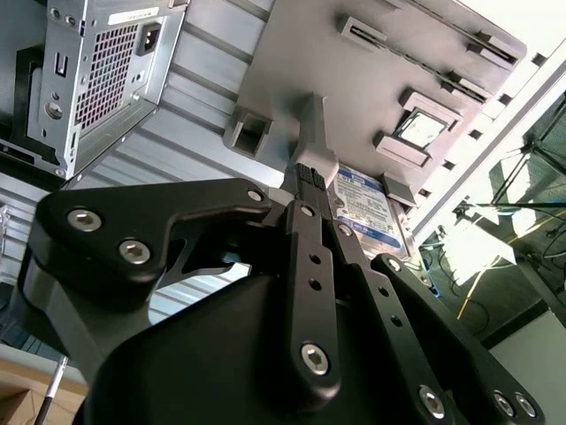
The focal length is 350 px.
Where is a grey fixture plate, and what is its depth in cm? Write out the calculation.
Pixel: (303, 57)
Opposite edges: (247, 70), (480, 106)
Span in pixels = sqrt((480 - 247)^2 + (106 - 70)^2) = 236 px
Physical span ≈ 22.4 cm
Depth = focal length * physical span / span in pixels = 350 * 22.4 / 236 = 33.2 cm
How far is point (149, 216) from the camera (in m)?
0.083
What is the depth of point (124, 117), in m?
0.298
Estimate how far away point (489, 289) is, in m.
1.562
